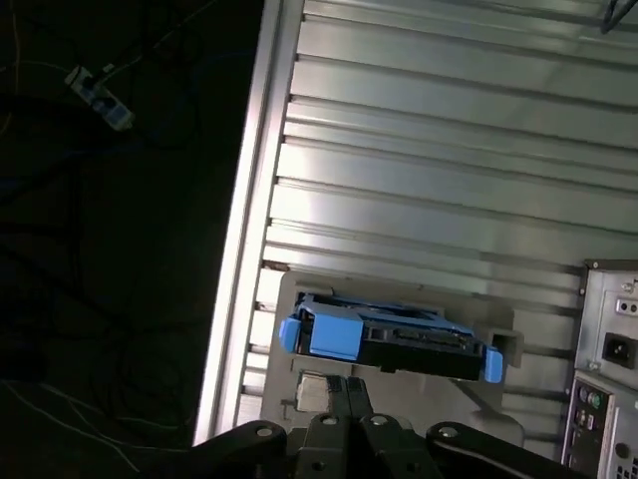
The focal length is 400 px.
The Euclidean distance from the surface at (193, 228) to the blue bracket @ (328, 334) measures 41.9 inches.
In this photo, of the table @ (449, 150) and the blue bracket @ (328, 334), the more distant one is the table.
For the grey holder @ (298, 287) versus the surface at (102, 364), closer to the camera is the grey holder @ (298, 287).
